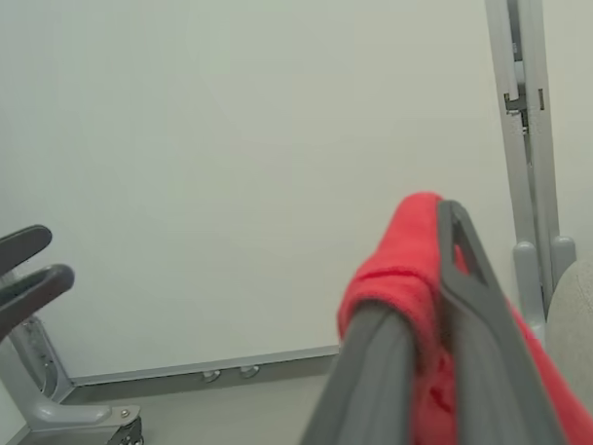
How much farther than the surface at 431,226 is the surface at 51,11 from the camera?
About 0.744 m.
Taking depth into account, what's the distance between the surface at 585,115 and the surface at 431,226?
About 0.731 m.
Which has the larger depth value, the surface at 316,362 or the surface at 585,115?
The surface at 316,362.
Of the surface at 578,209 and the surface at 220,315, which sits deeper in the scene?
The surface at 220,315.
Range to the surface at 284,234?
About 0.891 m.
